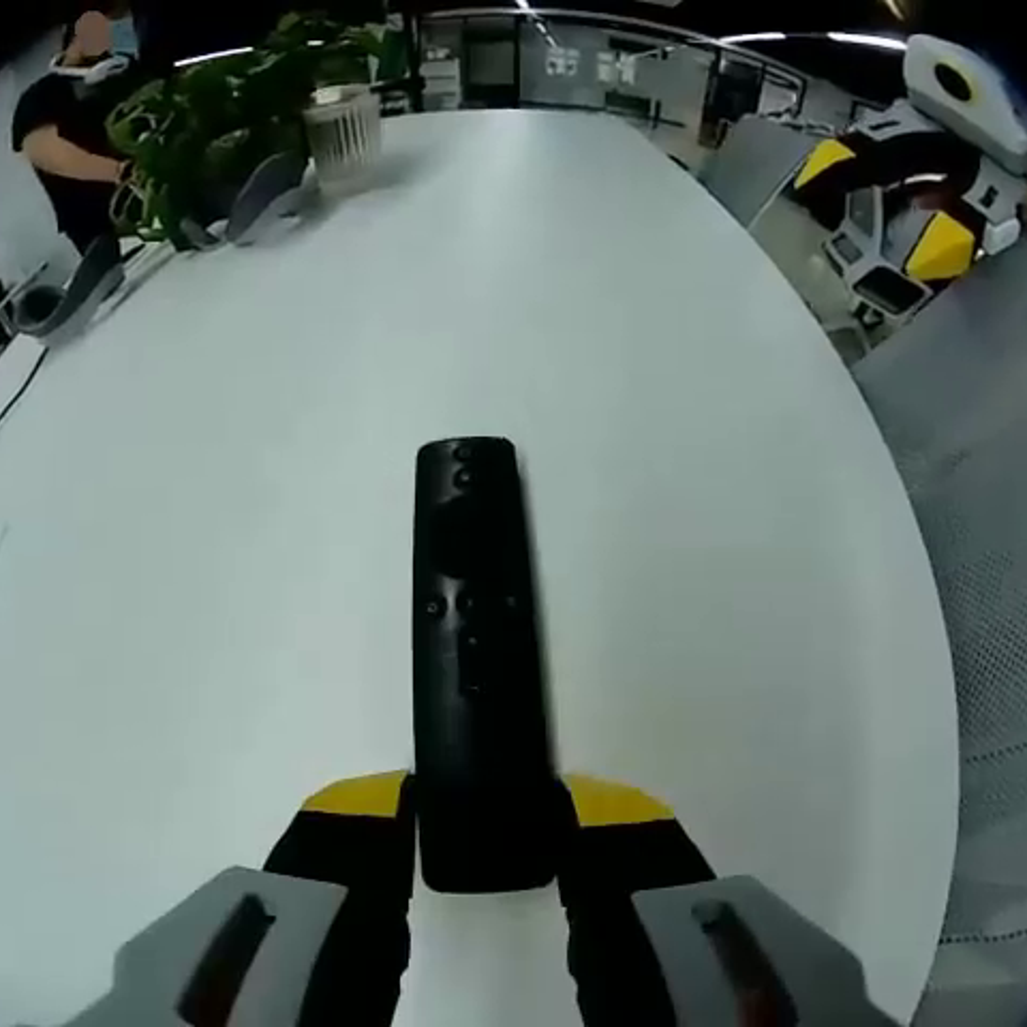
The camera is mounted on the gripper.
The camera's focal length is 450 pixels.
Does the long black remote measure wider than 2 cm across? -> yes
